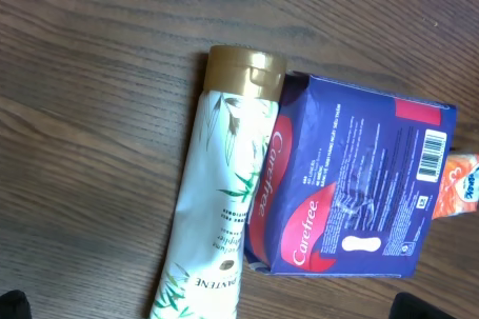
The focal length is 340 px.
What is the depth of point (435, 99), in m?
0.276
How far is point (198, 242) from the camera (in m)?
0.216
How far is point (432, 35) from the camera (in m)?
0.263
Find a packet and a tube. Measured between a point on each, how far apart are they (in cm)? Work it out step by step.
Packet: pixel (466, 166), depth ≈ 26.2 cm
Tube: pixel (193, 315), depth ≈ 23.1 cm
Offset in the image plane ≈ 23.4 cm
Depth offset = 26.2 - 23.1 = 3.1 cm
Total distance = √(offset in the image plane² + depth offset²) = √(23.4² + 3.1²) = 23.6 cm
